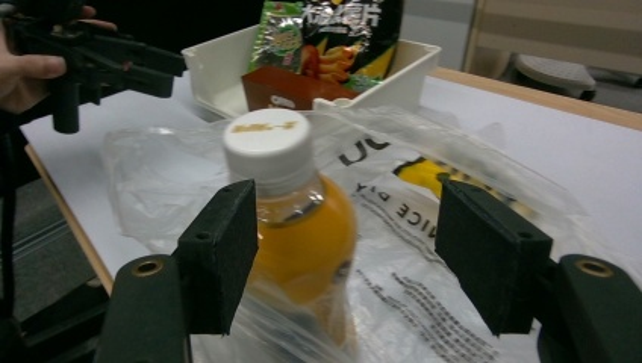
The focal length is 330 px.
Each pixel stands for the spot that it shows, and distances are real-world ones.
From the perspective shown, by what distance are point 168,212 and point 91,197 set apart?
0.11m

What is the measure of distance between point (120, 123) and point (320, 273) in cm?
47.2

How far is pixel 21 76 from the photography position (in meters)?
0.29

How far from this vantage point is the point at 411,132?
0.23m

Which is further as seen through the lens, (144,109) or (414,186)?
(144,109)

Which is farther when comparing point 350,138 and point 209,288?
point 350,138

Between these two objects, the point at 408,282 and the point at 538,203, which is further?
the point at 408,282

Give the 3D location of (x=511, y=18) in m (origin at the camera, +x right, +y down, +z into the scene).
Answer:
(0.762, -0.651, 1.297)

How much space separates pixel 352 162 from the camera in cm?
28.0

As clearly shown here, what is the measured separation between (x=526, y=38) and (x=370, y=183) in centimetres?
138.1

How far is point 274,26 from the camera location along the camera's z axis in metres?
0.51

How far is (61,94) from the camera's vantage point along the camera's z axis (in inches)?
12.49

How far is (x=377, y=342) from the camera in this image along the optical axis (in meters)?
0.21

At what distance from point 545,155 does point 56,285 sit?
1355 mm

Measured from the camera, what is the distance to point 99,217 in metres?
0.33

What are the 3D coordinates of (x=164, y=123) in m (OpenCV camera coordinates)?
(-0.220, -0.084, 0.463)

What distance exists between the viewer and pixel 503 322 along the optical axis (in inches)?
2.89

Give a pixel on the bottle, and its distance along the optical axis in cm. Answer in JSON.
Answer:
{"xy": [299, 227], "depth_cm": 11.5}
